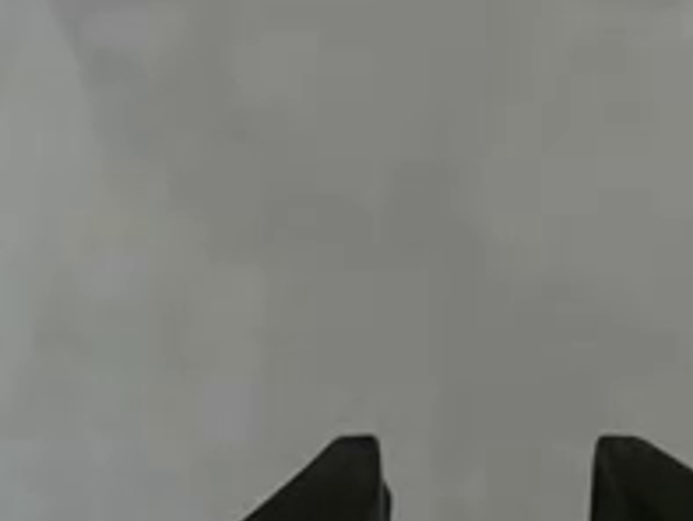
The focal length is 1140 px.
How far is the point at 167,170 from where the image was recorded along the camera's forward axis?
0.166 meters

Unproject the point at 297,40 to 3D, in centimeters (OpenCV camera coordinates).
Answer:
(-0.8, -3.6, 18.7)

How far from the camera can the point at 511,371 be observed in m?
0.156

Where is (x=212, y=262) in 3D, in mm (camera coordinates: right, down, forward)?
(-18, 0, 158)

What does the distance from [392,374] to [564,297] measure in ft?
0.101

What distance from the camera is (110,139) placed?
0.548ft

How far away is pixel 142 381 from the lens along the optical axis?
144 millimetres

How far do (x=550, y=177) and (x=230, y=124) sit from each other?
50 mm

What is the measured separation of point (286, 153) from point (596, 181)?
49mm

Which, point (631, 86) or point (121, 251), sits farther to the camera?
point (631, 86)

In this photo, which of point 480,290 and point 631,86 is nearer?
point 480,290

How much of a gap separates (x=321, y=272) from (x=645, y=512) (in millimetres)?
80

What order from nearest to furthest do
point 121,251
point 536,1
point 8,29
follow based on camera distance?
point 121,251 → point 8,29 → point 536,1

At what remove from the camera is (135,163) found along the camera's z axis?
0.165 m

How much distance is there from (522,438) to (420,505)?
0.018m

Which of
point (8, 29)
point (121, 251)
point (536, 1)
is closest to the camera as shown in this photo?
point (121, 251)

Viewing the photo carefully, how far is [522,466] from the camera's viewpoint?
0.147m

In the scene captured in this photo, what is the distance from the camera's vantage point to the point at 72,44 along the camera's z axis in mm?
177

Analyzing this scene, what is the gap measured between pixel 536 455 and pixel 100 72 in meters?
0.086

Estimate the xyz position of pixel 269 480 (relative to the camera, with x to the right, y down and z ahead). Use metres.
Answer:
(-0.009, 0.027, 0.140)

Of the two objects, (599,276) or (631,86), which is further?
(631,86)

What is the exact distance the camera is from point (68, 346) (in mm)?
146

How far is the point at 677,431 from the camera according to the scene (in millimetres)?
155
